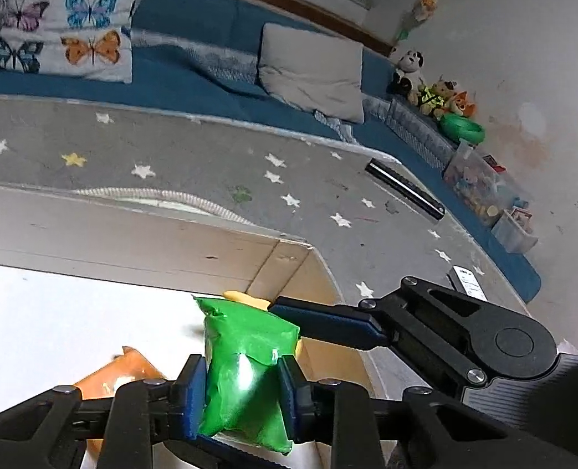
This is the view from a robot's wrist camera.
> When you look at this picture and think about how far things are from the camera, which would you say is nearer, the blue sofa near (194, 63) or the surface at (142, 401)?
the surface at (142, 401)
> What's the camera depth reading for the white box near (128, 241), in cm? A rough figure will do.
26 cm
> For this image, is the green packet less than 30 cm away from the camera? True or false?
true
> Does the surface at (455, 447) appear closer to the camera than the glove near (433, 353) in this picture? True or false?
There isn't a glove in this view.
